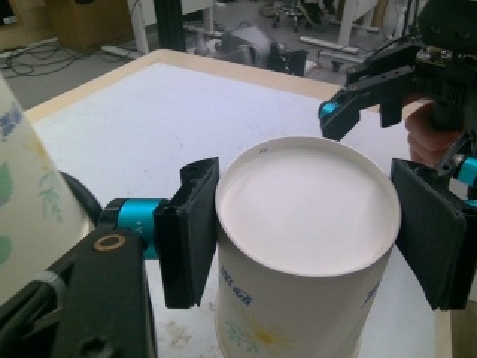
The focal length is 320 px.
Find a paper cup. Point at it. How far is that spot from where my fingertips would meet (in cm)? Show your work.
Where the fingertips would meet: at (303, 200), depth ≈ 11.4 cm
Paper cup: at (309, 209), depth ≈ 9.5 cm
Forward = object depth − fingertip depth = 9.5 − 11.4 = -1.9 cm
Right of the fingertips ≈ 0.0 cm
Down from the fingertips ≈ 0.2 cm
Distance = √(forward² + right² + down²) = √((-1.9)² + 0.0² + 0.2²) = 1.9 cm
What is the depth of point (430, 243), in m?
0.083
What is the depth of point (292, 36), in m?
2.860
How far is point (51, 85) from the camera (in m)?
1.852
